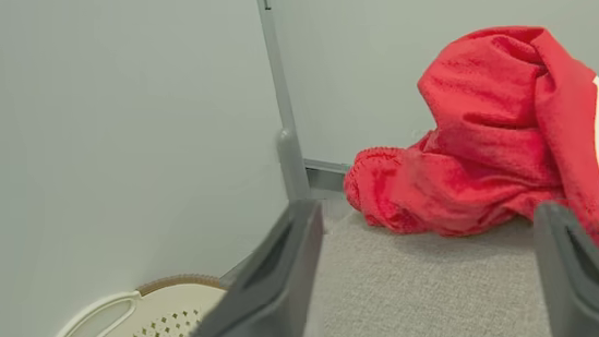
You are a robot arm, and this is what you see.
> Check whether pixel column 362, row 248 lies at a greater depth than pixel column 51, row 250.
no
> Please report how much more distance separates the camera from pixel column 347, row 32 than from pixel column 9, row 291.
about 15 in
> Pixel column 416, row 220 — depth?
about 14 in
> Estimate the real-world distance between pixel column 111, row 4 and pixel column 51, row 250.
about 11 in
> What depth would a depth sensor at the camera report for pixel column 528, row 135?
about 12 in
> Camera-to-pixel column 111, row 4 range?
about 25 in
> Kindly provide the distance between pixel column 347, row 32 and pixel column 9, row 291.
about 26 in
